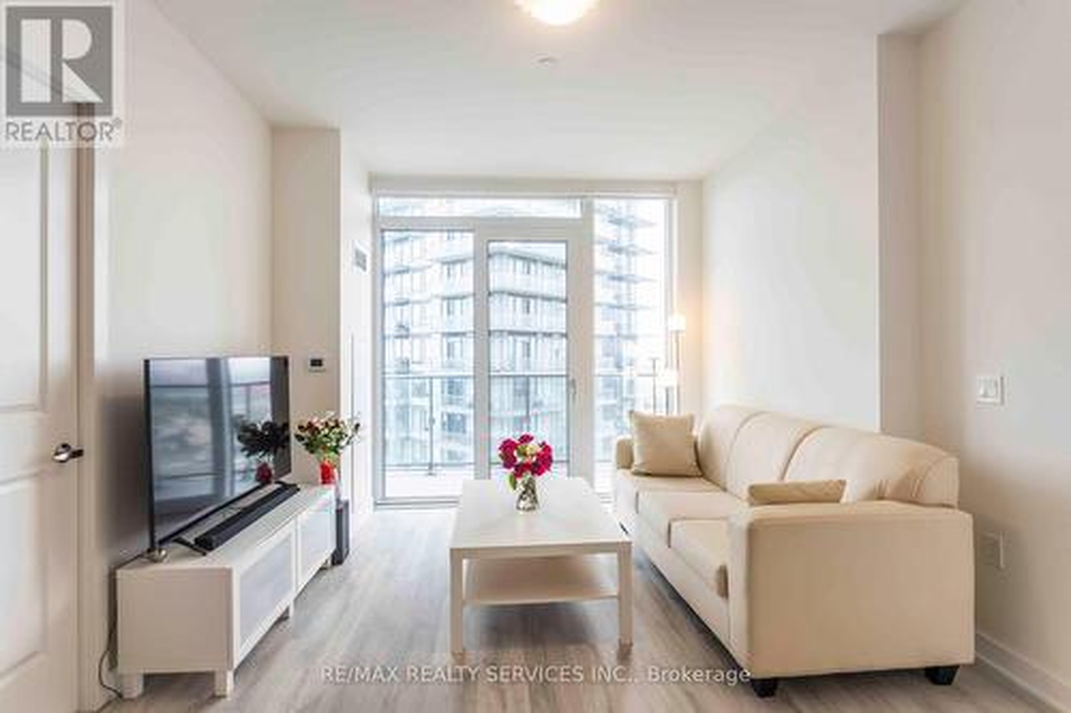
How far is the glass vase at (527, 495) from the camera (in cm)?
298.6
